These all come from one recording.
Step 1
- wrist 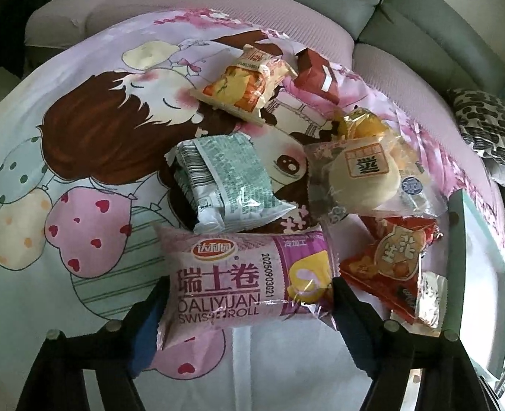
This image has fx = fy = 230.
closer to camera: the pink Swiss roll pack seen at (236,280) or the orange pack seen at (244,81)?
Closer: the pink Swiss roll pack
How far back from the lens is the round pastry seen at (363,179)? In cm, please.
Roughly 14.0 centimeters from the viewpoint.
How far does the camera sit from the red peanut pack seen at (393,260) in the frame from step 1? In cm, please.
Somewhere near 12.7 centimeters.
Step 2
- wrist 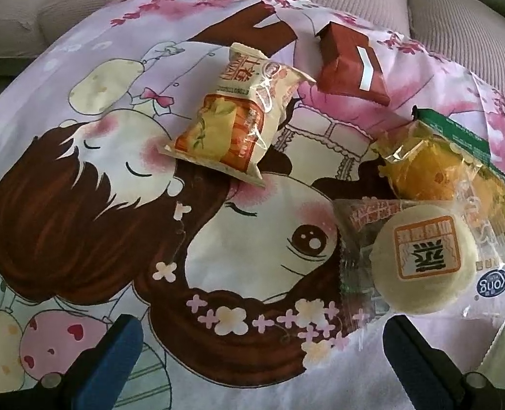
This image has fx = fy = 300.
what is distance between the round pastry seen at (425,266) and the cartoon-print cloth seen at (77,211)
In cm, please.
Straight line: 19.1 centimeters.
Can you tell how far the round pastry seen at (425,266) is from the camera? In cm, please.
Estimated at 11.1 centimeters.
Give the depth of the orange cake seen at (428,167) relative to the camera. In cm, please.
I'd say 14.1 centimeters.
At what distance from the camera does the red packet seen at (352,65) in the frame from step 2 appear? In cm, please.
Maybe 20.6 centimeters.
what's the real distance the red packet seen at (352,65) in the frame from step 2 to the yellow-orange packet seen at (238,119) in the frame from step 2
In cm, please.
Around 11.2 centimeters, point to point.
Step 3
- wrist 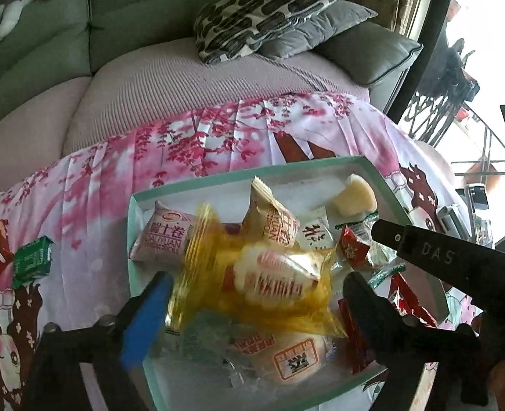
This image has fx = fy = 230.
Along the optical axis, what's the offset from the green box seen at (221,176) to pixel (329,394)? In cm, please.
Roughly -10.1 centimeters.
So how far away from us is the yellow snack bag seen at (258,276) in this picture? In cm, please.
That's 11.2 centimeters.
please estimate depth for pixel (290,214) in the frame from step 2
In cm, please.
Roughly 17.2 centimeters.
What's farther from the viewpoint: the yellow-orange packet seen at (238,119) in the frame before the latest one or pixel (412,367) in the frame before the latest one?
The yellow-orange packet seen at (238,119) in the frame before the latest one is more distant.
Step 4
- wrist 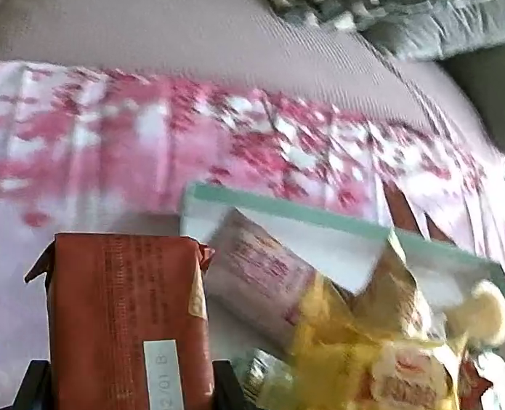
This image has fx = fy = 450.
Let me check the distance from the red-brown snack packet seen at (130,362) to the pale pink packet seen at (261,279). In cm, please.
It comes to 14.4 centimeters.
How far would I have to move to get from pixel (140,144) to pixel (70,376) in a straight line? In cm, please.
Straight line: 25.0 centimeters.
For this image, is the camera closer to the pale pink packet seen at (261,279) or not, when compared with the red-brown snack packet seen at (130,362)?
No
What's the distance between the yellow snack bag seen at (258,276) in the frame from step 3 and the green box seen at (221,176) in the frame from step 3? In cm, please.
Straight line: 14.8 centimeters.
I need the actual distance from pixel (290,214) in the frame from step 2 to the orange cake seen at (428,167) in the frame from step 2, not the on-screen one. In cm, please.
It's about 8.3 centimeters.
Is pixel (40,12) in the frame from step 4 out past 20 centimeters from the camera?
Yes
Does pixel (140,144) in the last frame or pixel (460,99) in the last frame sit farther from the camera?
Pixel (460,99) in the last frame sits farther back.
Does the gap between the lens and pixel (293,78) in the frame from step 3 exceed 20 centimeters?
Yes
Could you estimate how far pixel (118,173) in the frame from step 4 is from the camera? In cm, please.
Roughly 29.4 centimeters from the viewpoint.
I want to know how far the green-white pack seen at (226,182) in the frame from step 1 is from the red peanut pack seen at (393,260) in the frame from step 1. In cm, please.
About 11.7 centimeters, straight-line.
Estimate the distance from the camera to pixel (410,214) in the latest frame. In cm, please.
I'd estimate 40.1 centimeters.
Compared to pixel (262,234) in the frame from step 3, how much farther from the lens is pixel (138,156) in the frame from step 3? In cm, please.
Pixel (138,156) in the frame from step 3 sits 11.2 centimeters further back.
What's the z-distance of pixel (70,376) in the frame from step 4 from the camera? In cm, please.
8.8 centimeters.
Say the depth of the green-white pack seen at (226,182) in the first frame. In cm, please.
The depth is 12.7 centimeters.
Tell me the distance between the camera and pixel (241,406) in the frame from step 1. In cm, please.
About 9.5 centimeters.
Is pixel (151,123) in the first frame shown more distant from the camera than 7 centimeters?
Yes
